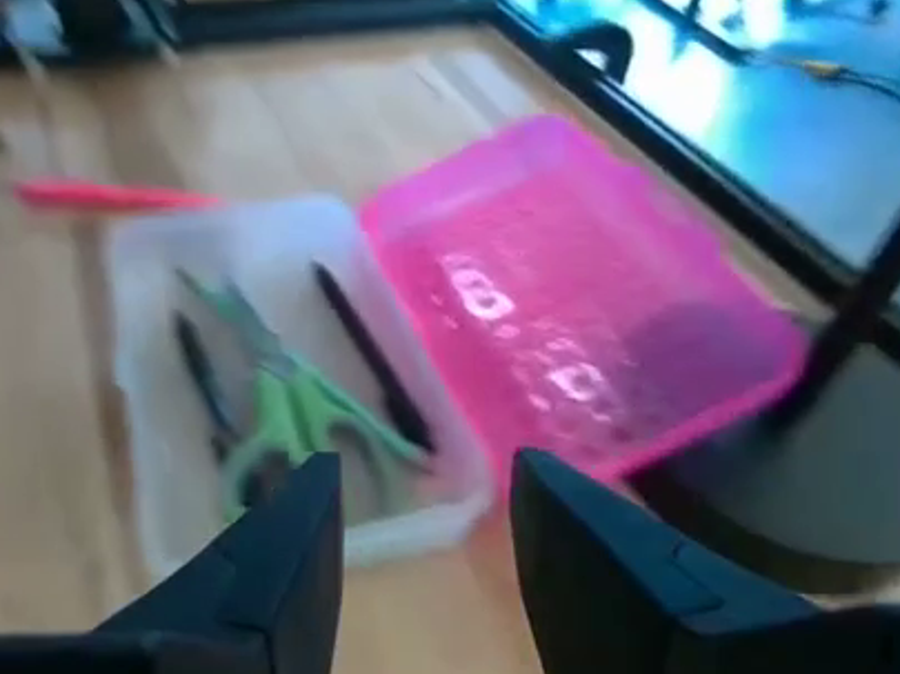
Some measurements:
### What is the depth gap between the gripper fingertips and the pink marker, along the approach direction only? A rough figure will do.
Approximately 36 centimetres.

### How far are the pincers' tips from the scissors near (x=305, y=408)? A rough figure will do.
Approximately 22 centimetres.

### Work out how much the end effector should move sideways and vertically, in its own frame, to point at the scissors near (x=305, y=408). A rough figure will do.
Left by 3 centimetres / down by 8 centimetres.

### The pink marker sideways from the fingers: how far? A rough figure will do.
Left by 20 centimetres.

